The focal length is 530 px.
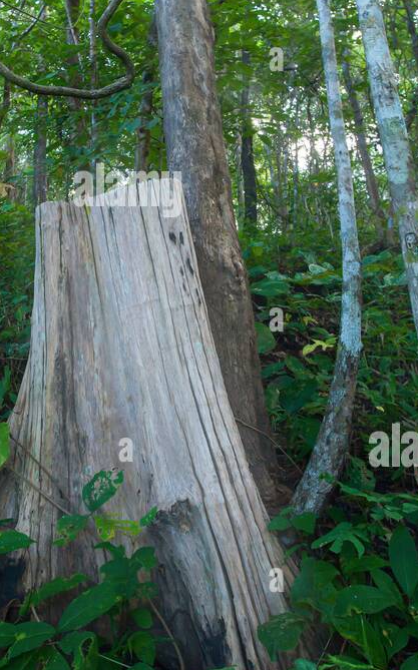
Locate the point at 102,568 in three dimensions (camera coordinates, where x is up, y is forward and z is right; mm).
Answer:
(-712, 1816, -354)

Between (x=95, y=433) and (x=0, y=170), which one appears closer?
(x=95, y=433)

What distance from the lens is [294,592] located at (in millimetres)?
1922

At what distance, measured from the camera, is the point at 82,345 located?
87.7 inches

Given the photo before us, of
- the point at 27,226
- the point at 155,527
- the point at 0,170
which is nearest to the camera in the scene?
the point at 155,527

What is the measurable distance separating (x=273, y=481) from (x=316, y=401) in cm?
43

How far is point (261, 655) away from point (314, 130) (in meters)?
7.70

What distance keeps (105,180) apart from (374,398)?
7.27 ft

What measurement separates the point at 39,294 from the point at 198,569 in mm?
1179

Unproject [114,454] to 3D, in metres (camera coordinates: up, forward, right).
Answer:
(-0.44, 2.17, -0.38)

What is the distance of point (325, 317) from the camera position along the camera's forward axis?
346 cm

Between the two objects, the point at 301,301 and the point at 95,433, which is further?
the point at 301,301

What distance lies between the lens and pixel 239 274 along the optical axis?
242 cm

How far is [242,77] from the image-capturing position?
16.8ft

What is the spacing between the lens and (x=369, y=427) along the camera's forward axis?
271 cm

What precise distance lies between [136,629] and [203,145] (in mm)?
1894

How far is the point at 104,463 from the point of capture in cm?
216

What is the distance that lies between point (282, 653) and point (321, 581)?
260 mm

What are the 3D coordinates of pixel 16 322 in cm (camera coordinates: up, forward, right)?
(8, 308, -116)

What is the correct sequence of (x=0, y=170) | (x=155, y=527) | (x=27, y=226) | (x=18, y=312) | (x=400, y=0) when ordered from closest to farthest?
(x=155, y=527) < (x=18, y=312) < (x=27, y=226) < (x=400, y=0) < (x=0, y=170)

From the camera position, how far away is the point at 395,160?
194 centimetres

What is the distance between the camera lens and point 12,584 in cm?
201
